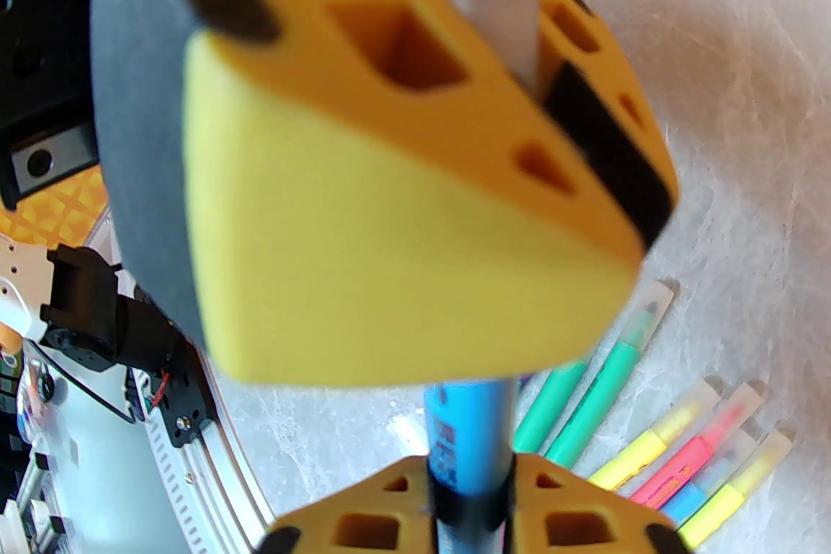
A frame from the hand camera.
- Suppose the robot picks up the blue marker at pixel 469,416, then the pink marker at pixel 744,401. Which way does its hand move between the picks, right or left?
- right
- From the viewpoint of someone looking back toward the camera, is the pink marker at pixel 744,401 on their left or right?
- left
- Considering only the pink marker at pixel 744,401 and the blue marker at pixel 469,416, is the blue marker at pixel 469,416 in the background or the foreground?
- the foreground
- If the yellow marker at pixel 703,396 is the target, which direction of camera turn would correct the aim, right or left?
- right
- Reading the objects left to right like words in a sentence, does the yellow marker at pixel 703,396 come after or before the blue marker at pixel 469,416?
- after
